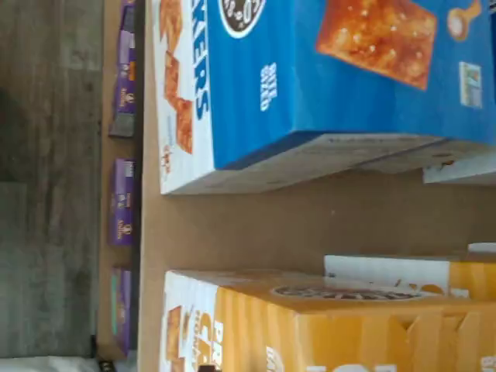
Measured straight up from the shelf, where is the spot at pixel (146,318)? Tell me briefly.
Its height is 0.0 centimetres.
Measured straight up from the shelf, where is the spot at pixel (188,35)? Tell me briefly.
It's 10.6 centimetres up.
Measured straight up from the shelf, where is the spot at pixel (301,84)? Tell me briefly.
It's 21.2 centimetres up.
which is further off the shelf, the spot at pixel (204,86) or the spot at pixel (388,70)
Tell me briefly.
It's the spot at pixel (388,70).
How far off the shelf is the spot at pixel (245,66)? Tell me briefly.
It's 17.5 centimetres up.
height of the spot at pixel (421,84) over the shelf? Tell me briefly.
It's 21.7 centimetres up.
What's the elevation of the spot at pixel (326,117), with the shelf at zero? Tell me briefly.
It's 21.4 centimetres up.
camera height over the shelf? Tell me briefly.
It's 32.1 centimetres up.
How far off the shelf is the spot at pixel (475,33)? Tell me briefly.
It's 21.6 centimetres up.
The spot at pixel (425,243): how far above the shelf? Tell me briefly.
It's 0.0 centimetres up.
